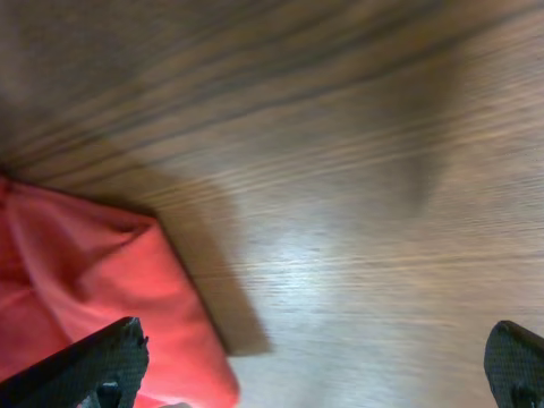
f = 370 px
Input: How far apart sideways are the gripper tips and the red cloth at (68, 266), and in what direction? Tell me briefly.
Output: Approximately 126 mm to the left.
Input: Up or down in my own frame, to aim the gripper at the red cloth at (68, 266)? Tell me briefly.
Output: It's down in the gripper's frame.
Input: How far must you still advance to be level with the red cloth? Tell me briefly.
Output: About 81 mm, forward only.
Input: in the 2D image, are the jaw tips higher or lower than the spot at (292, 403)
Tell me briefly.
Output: In the 2D image, the jaw tips appear higher than the spot at (292, 403).
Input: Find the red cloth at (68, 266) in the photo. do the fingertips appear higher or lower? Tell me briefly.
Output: The fingertips are lower in the photo.
